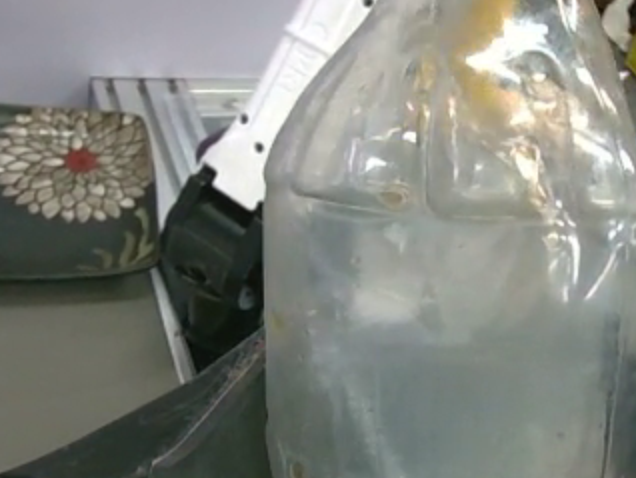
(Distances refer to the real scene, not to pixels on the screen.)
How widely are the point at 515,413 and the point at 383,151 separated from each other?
0.035 m

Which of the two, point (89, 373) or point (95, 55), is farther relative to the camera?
point (95, 55)

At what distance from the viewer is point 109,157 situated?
72.2 cm

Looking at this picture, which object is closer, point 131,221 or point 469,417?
point 469,417

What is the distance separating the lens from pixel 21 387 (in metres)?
0.565

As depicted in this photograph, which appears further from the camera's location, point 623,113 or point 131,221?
point 131,221

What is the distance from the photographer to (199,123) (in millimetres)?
791

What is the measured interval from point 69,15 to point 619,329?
729 millimetres

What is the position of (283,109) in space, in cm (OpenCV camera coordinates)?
(-2.0, -7.9, 48.5)

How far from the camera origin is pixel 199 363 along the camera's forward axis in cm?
60.2

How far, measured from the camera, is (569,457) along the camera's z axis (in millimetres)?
91

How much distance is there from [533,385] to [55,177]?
0.655 metres

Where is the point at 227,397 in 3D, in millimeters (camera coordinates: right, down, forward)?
(-12, 21, 106)

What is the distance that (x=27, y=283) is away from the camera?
0.625m

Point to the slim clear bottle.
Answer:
(453, 279)

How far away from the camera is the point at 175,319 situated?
0.627m

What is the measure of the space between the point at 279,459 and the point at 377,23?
61 mm

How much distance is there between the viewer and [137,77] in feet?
2.682
